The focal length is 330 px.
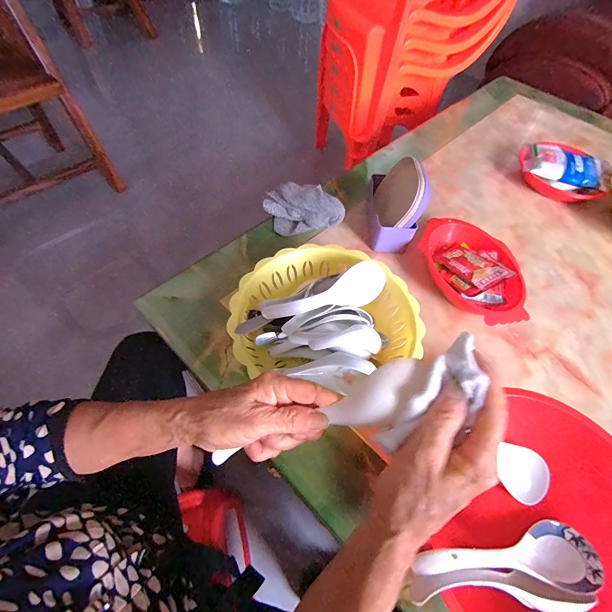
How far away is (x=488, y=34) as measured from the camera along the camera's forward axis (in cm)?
103.0

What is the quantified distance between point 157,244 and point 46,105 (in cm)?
69.4

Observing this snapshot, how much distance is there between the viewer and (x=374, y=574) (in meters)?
0.22

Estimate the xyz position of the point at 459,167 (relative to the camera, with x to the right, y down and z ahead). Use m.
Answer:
(0.350, -0.315, 0.754)

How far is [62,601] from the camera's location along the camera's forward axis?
0.735 feet

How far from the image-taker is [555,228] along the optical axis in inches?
26.25

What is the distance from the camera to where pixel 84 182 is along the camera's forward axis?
134.1cm

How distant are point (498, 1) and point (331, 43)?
20.68 inches

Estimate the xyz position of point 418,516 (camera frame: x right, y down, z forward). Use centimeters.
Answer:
(7.2, 13.5, 21.3)

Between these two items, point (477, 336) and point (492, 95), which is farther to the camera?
point (492, 95)

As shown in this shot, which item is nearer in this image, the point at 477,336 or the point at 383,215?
the point at 477,336

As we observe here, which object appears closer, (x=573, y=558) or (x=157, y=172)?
(x=573, y=558)

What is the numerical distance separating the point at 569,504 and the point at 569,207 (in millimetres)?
618

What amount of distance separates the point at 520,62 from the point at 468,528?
1.69m

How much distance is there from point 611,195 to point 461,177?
0.940 ft

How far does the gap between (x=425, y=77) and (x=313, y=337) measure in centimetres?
113.9

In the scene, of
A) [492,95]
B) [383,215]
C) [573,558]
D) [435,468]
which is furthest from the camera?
[492,95]

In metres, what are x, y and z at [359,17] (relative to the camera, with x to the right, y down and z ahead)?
(0.187, -1.012, 1.161)

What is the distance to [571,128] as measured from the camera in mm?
914

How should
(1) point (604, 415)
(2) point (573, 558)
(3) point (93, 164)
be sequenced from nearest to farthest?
(2) point (573, 558)
(1) point (604, 415)
(3) point (93, 164)

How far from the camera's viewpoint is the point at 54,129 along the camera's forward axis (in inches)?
59.12

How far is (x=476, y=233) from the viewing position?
572 millimetres

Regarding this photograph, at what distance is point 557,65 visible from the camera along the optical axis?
125.8cm
